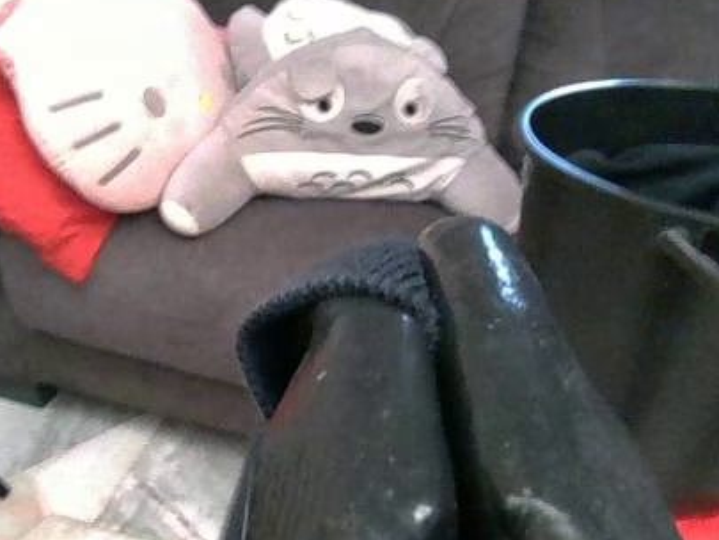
A string stretched from the spot at pixel [41, 437] to the spot at pixel [11, 452] would measure two inches.
The spot at pixel [169, 460] appears at a camera distance of forty-eight inches.
The spot at pixel [221, 93] is at a depth of forty-two inches.
From the lens, the spot at pixel [41, 437] is about forty-nine inches away.
Along the camera's viewing axis, the spot at pixel [70, 32] is thirty-six inches out.
The spot at pixel [125, 471] is at a depth of forty-seven inches.
The additional distance from the camera to the spot at pixel [11, 452], beyond the spot at pixel [265, 174], is seven inches.
